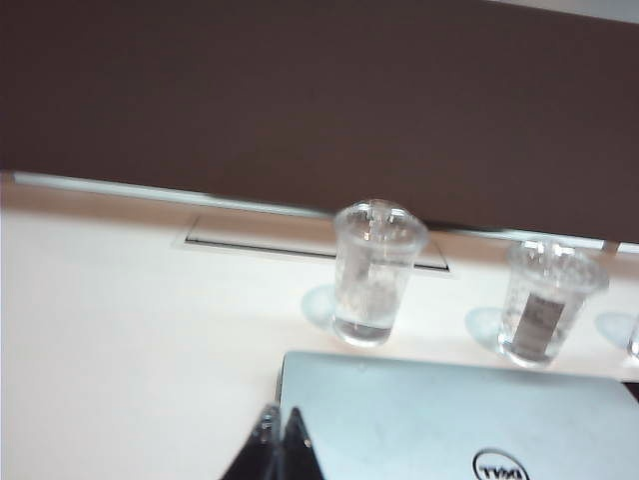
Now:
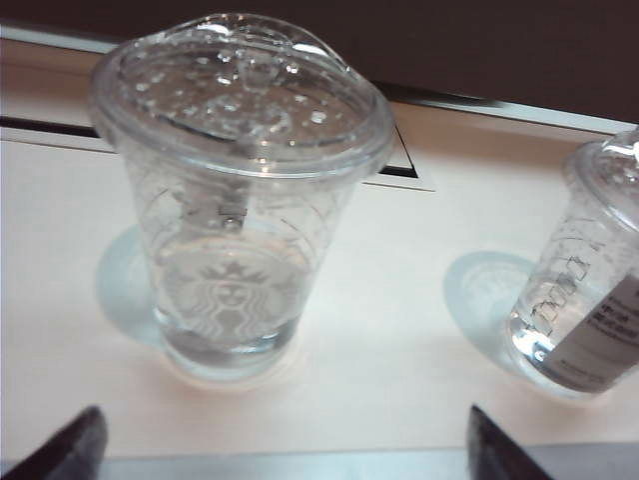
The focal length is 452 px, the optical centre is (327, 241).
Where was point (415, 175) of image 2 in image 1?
[448, 270]
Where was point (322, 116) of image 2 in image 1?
[404, 234]
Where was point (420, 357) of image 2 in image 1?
[451, 346]
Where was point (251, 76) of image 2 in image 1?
[379, 222]
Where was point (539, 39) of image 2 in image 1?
[520, 194]
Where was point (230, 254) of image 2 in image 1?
[375, 279]
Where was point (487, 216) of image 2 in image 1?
[491, 291]
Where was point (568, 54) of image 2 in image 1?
[540, 201]
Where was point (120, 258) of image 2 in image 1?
[308, 301]
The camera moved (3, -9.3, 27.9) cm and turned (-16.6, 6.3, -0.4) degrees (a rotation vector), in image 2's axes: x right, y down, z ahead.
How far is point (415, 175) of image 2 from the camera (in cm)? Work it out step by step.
In image 1: (448, 270)
Lens distortion: small
Corrected for the turn = (448, 270) rotated by (16.6, -6.3, 0.4) degrees = (398, 139)
Parallax in y = 139 − 175 = -36 px
Pixels from centre = 139 − 241 = -102 px
Depth = (focal length × move down − pixels from centre × move ahead) / parallax = (452 × (-9.3) − (-102) × 27.9) / (-36) = (-4203.6 − (-2845.8)) / (-36) = -1357.8 / (-36) = 37.7 cm
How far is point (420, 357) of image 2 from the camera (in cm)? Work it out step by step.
In image 1: (451, 346)
Lens distortion: small
Corrected for the turn = (451, 346) rotated by (16.6, -6.3, 0.4) degrees = (396, 213)
Parallax in y = 213 − 357 = -144 px
Pixels from centre = 213 − 241 = -28 px
Depth = (focal length × move down − pixels from centre × move ahead) / parallax = (452 × (-9.3) − (-28) × 27.9) / (-144) = (-4203.6 − (-781.2)) / (-144) = -3422.4 / (-144) = 23.8 cm
